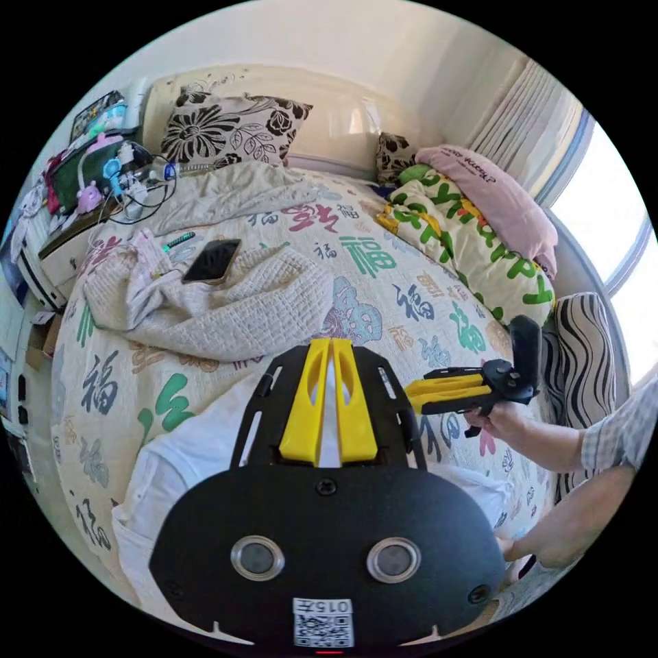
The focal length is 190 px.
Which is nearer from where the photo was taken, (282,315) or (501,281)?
(282,315)

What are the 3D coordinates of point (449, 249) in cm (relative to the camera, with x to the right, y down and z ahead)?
(49.5, -35.7, 67.3)

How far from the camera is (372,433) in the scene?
6.6cm

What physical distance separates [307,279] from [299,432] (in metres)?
0.298

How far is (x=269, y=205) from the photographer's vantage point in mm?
513

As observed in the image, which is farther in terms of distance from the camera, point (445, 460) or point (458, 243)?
point (458, 243)

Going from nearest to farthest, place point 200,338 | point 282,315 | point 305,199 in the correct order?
point 200,338 → point 282,315 → point 305,199

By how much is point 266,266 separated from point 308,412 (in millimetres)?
311

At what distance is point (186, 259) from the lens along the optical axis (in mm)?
351

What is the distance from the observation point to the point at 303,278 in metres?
0.325

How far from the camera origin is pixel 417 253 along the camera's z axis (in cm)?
64.4

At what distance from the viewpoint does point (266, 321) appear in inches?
11.42

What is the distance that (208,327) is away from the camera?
0.247m

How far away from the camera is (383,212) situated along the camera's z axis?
0.697 m

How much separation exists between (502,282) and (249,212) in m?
0.986

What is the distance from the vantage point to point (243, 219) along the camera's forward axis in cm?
48.1

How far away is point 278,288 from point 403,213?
683mm

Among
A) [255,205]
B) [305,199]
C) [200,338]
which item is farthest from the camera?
[305,199]

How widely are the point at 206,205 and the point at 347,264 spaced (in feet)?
1.557

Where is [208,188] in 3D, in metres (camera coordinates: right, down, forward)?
(-0.423, -0.497, 0.456)

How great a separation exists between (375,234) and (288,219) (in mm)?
299

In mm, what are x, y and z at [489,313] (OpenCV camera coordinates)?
(654, -88, 641)

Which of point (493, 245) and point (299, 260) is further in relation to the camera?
point (493, 245)
